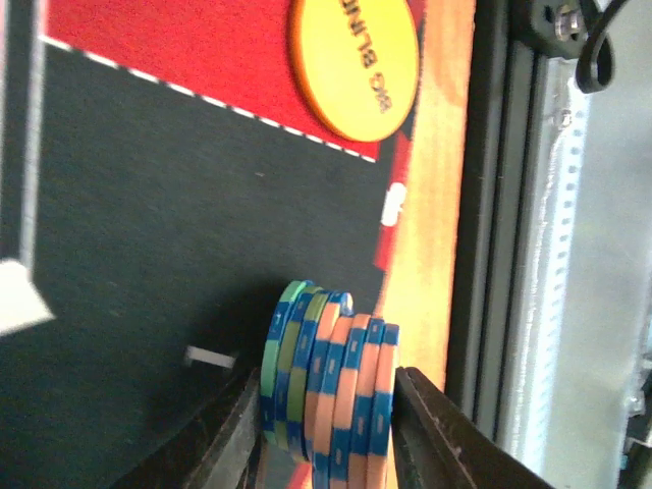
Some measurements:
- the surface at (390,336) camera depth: 8.8 cm
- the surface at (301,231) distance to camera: 11.0 cm
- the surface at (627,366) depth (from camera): 51.0 cm
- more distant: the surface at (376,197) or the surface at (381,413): the surface at (376,197)
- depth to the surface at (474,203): 17.6 cm
